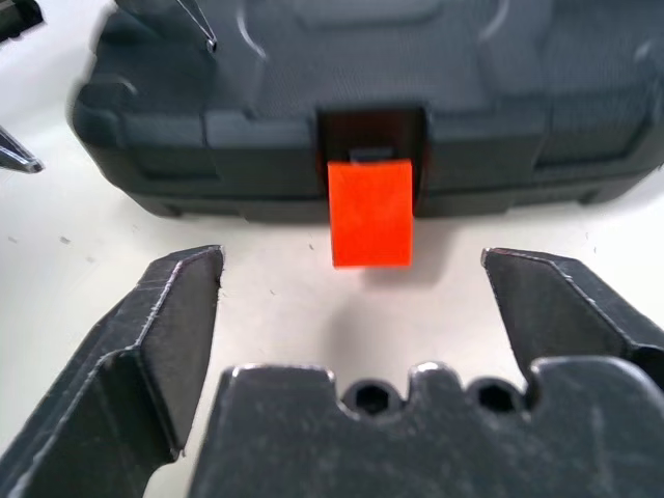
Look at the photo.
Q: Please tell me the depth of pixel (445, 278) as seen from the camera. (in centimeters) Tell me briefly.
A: Roughly 15.9 centimeters.
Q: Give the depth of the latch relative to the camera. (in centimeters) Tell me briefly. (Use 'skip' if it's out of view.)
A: 13.7 centimeters.
